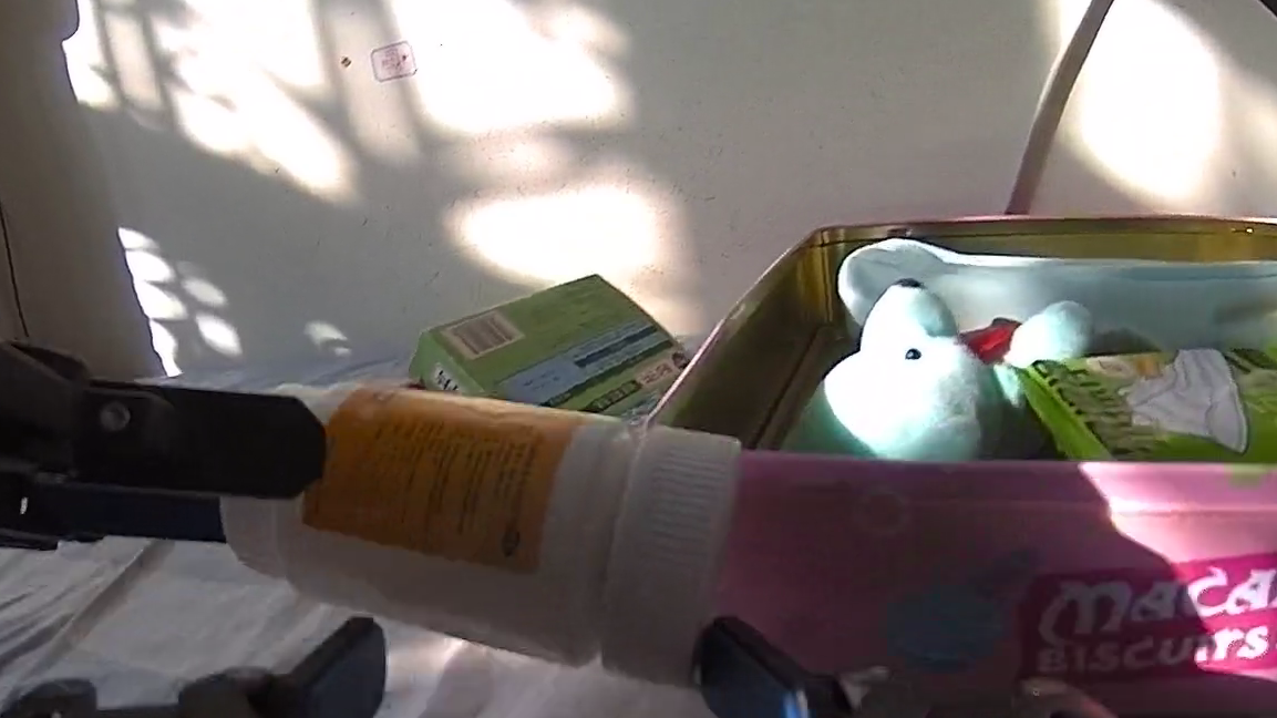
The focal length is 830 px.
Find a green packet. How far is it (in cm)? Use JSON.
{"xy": [1237, 428], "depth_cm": 18.0}
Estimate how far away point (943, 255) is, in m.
0.315
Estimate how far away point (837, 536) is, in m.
0.177
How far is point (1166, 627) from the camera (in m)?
0.147
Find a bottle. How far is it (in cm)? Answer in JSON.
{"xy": [547, 533], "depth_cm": 14.2}
